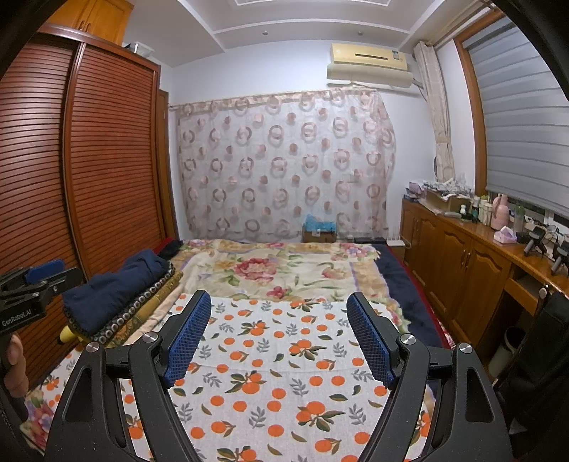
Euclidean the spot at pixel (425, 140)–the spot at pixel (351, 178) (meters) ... 1.0
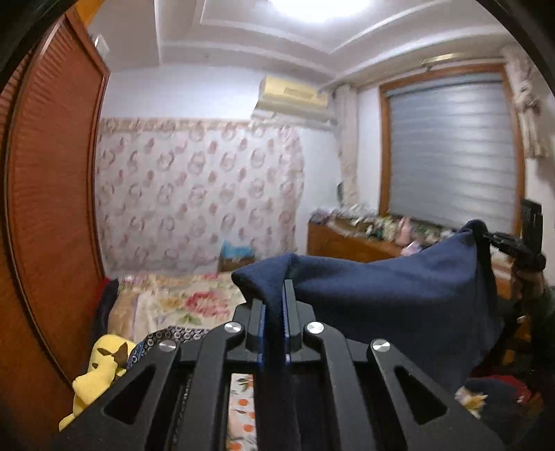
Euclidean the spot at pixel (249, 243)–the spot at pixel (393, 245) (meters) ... 1.5
